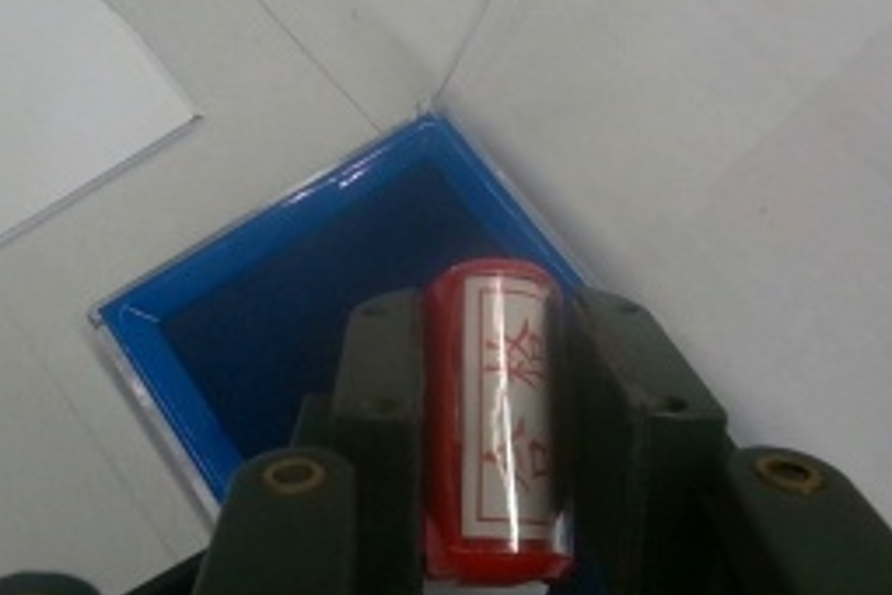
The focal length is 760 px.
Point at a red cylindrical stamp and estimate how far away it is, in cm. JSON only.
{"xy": [494, 512], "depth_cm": 9.0}
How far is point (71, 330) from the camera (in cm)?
16.1
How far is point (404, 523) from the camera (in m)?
0.078
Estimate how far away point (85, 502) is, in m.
0.150
